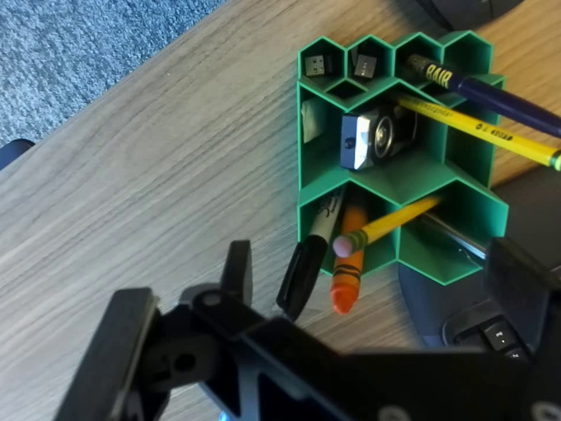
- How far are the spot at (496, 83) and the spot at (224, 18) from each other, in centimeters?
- About 16.5 cm, straight-line.
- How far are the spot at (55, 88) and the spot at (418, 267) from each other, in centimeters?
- About 109.4 cm, straight-line.
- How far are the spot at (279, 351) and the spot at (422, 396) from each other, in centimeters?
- About 2.9 cm, straight-line.
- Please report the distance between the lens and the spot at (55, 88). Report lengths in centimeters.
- That's 106.3 cm.
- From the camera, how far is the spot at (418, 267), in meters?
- It's 0.225 m away.
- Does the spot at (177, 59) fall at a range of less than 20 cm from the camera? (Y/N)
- N.
